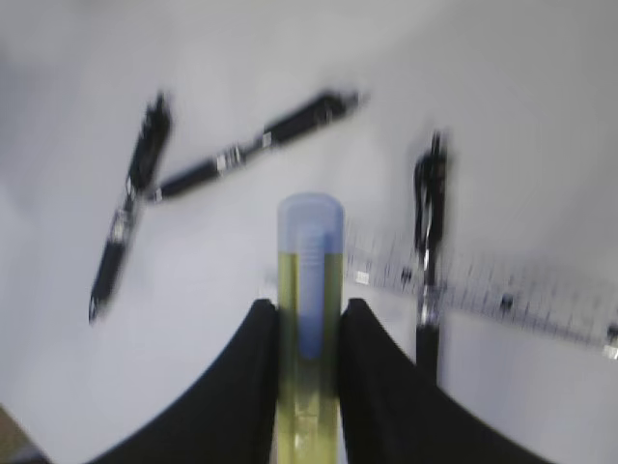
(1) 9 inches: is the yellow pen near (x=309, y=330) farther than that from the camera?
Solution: no
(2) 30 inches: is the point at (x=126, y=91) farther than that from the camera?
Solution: no
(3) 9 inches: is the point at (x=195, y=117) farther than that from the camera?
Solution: yes
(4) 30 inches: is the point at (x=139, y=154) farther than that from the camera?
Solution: no
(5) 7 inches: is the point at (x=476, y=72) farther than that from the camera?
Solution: yes
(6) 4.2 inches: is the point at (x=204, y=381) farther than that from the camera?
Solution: no
